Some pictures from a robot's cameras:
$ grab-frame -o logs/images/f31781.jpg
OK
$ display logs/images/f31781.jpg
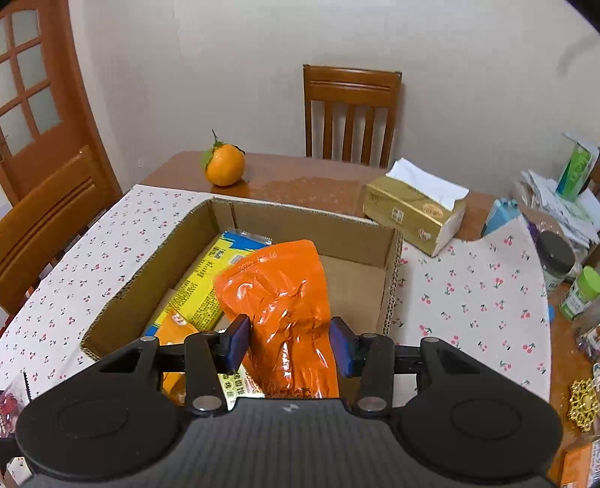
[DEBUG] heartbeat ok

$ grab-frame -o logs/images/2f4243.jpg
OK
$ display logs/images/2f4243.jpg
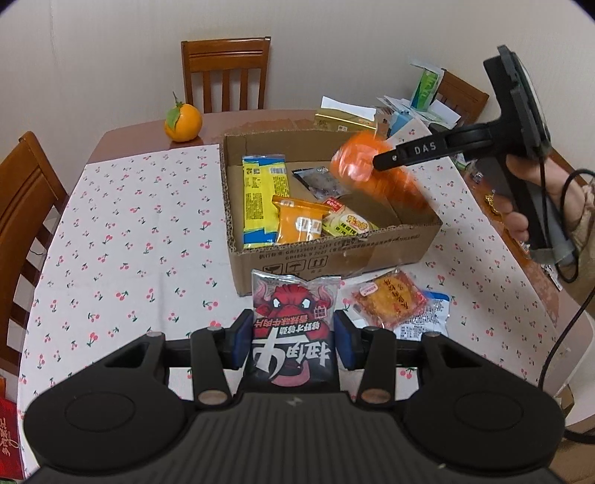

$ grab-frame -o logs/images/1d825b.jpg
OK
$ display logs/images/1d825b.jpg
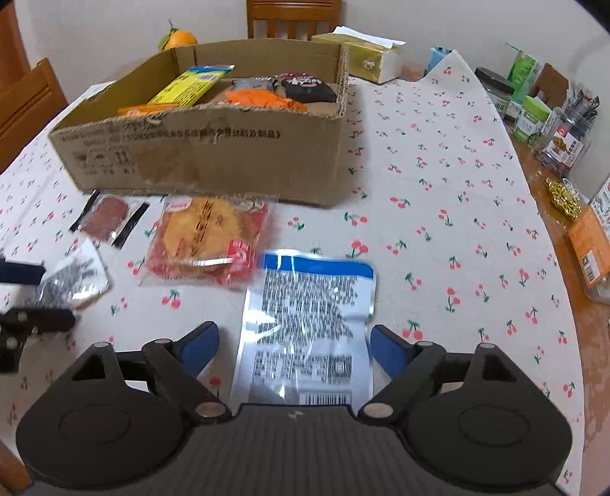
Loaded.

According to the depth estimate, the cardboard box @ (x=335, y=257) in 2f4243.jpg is 287 millimetres from the camera.
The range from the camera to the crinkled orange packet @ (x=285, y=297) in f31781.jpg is 143 millimetres.
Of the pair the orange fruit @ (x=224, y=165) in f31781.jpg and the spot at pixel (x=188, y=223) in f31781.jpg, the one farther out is the orange fruit @ (x=224, y=165) in f31781.jpg.
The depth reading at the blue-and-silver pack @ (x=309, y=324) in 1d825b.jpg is 157 millimetres.
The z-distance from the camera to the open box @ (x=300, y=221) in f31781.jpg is 331 millimetres.
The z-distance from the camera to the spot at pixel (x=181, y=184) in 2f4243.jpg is 415 millimetres.
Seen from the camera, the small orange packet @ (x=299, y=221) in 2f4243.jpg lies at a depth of 305 millimetres.
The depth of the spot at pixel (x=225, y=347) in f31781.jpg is 100 millimetres.
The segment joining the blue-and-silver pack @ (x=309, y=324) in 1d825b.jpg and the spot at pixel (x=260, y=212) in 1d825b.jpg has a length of 80 millimetres.
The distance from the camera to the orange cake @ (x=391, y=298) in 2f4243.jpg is 294 millimetres.
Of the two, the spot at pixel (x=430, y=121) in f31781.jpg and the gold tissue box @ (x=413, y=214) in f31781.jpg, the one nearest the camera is the gold tissue box @ (x=413, y=214) in f31781.jpg.
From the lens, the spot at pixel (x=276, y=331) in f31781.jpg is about 132 millimetres away.
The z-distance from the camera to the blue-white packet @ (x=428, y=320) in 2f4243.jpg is 291 millimetres.
